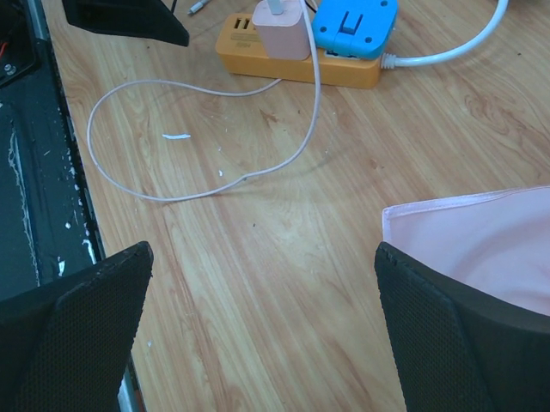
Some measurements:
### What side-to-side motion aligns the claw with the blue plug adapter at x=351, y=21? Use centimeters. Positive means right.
+6.8

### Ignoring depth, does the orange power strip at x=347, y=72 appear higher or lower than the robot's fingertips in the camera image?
Higher.

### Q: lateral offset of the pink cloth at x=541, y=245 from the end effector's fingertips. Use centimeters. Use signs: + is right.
+19.1

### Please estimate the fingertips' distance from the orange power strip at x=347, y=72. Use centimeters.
23.3

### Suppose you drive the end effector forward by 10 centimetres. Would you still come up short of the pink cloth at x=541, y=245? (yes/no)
No.

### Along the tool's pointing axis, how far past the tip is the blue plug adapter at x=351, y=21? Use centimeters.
23.4

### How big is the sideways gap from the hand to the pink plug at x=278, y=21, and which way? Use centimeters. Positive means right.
+0.7

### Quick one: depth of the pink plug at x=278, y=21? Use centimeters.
29.5

